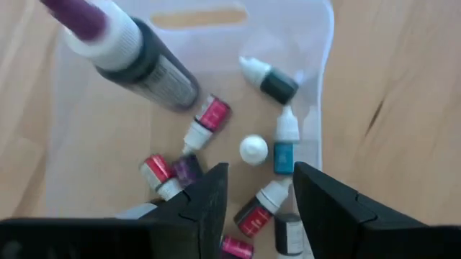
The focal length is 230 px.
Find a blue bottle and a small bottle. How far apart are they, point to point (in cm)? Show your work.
Blue bottle: pixel (287, 133), depth ≈ 16.3 cm
Small bottle: pixel (256, 212), depth ≈ 16.4 cm
Offset in the image plane ≈ 6.0 cm
Depth offset = 16.4 − 16.3 = 0.1 cm
Total distance = √(offset in the image plane² + depth offset²) = √(6.0² + 0.1²) = 6.0 cm
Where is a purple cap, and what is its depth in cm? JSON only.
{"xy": [81, 16], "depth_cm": 8.8}
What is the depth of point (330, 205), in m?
0.070
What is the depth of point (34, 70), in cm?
21.8
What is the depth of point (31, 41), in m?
0.222
